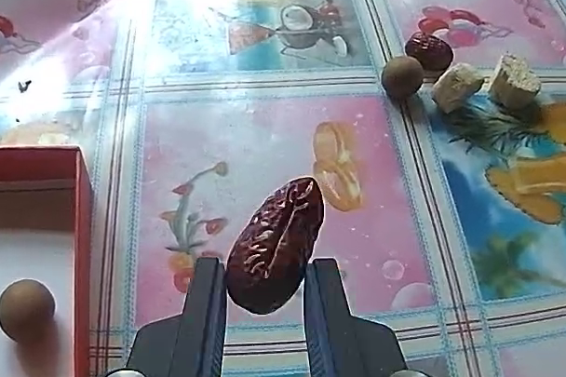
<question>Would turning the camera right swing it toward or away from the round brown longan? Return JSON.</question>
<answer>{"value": "away from"}</answer>
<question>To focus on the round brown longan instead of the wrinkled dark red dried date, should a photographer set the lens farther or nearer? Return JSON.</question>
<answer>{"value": "farther"}</answer>
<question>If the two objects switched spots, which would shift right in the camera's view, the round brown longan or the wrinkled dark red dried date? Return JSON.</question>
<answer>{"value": "the round brown longan"}</answer>
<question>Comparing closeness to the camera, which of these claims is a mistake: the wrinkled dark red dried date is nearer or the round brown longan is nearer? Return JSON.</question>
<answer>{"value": "the round brown longan is nearer"}</answer>
